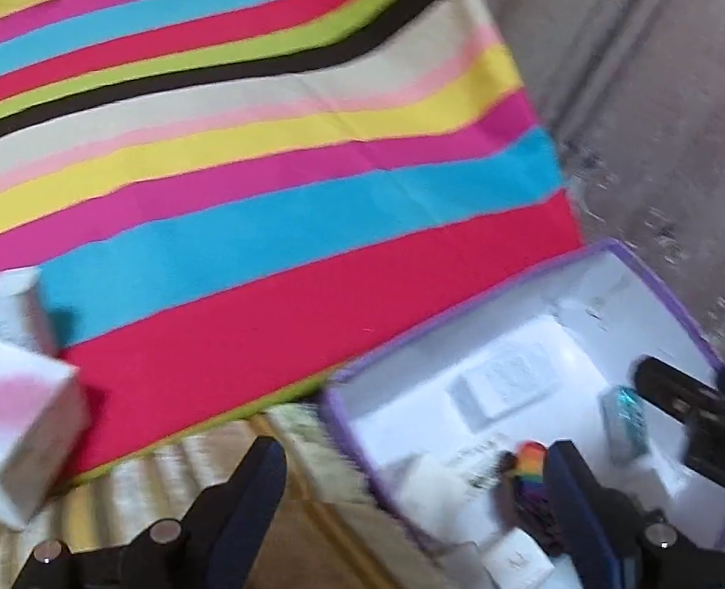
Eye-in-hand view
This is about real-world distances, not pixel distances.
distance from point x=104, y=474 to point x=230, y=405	0.069 m
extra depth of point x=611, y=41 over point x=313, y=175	0.423 m
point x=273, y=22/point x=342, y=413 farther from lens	point x=273, y=22
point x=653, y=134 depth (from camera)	0.767 m
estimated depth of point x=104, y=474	0.148 m
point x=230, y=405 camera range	0.197 m
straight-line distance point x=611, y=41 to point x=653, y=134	0.224 m
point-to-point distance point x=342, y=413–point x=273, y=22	0.448 m
